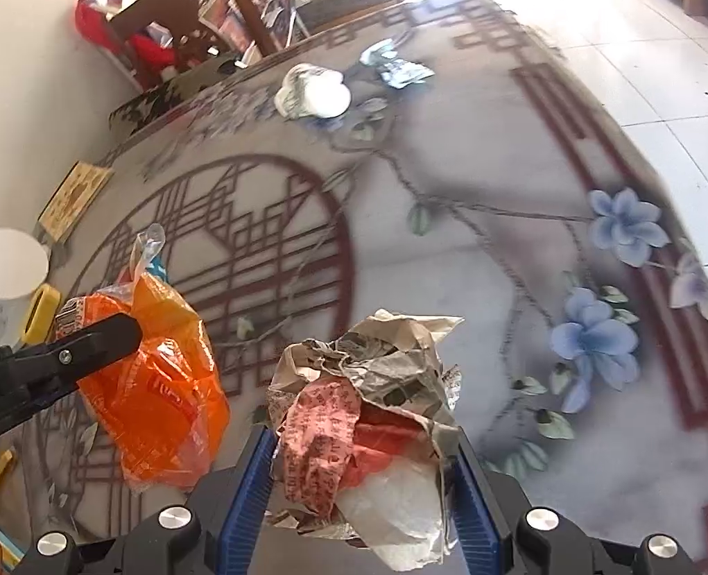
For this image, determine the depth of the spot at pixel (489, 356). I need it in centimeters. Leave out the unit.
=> 24.1
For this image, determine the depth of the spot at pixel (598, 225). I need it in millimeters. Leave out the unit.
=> 253
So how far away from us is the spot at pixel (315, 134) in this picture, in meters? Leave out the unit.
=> 0.427
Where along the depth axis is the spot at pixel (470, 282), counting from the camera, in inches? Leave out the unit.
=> 10.6
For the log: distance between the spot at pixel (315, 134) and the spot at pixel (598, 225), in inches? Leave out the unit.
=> 11.5
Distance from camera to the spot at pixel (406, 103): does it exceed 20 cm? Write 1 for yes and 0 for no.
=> 1
